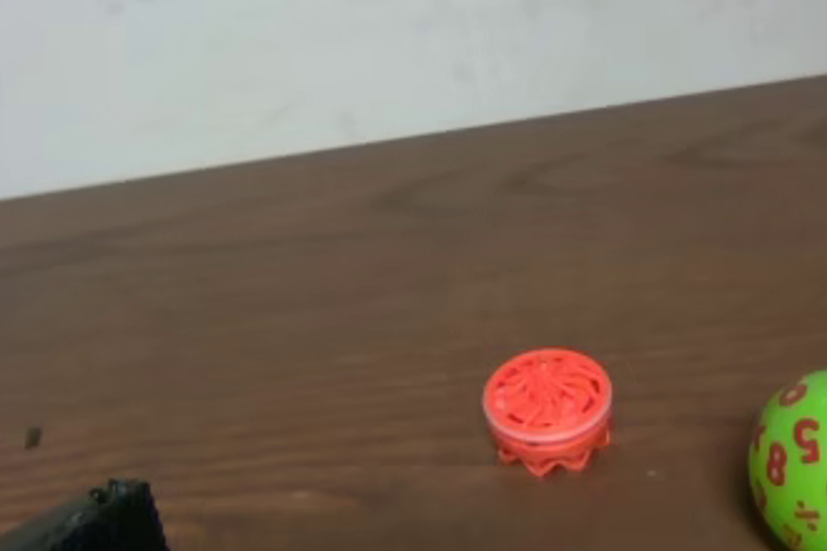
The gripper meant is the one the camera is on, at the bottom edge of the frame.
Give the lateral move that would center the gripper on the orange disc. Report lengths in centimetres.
Right: 0.5 cm
